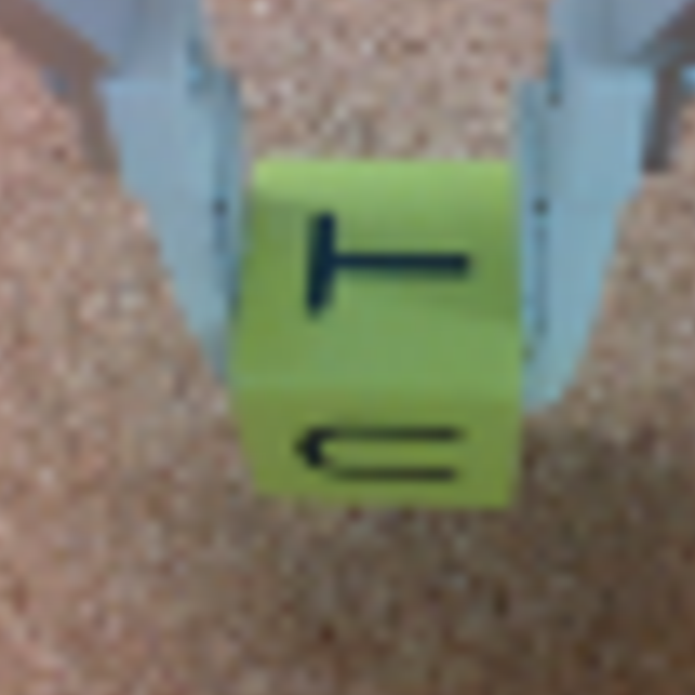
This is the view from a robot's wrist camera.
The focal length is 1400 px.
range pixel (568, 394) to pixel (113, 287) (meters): 0.083
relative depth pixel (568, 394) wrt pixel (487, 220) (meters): 0.044
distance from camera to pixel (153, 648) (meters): 0.216
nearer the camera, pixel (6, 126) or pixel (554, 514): pixel (554, 514)
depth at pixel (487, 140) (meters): 0.262
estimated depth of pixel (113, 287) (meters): 0.253
